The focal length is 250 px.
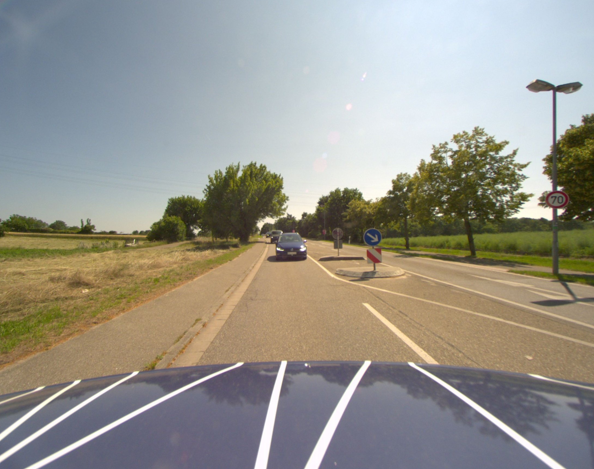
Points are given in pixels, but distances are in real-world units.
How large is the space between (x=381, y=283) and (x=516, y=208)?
47.3ft

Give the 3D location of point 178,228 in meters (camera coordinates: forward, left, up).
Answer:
(54.22, 26.96, 1.44)

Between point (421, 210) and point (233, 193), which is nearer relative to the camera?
point (421, 210)

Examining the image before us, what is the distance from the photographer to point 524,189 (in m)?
16.1

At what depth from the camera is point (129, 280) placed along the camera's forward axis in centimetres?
799

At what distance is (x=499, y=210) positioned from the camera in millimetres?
17058

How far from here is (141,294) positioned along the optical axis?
20.4 feet

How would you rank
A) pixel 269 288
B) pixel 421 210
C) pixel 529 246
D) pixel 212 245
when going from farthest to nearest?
pixel 212 245 → pixel 529 246 → pixel 421 210 → pixel 269 288

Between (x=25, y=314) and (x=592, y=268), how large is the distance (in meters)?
23.5

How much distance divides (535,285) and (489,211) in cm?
987

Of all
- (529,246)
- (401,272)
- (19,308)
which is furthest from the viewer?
(529,246)

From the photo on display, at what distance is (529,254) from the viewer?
20918 mm

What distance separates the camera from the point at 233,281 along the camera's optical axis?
847 cm

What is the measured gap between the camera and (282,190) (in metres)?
37.7

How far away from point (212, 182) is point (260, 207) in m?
9.00

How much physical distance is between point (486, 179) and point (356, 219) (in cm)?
2173

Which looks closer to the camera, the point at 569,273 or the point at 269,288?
the point at 269,288

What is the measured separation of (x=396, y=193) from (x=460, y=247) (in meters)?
9.78

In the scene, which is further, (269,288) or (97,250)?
(97,250)

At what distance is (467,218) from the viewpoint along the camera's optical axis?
1650 cm

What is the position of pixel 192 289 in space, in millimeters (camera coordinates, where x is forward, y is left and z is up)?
(7049, 3093, -1620)

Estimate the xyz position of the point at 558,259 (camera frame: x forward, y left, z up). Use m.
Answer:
(18.55, -18.41, -1.76)

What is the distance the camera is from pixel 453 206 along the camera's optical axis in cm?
1587
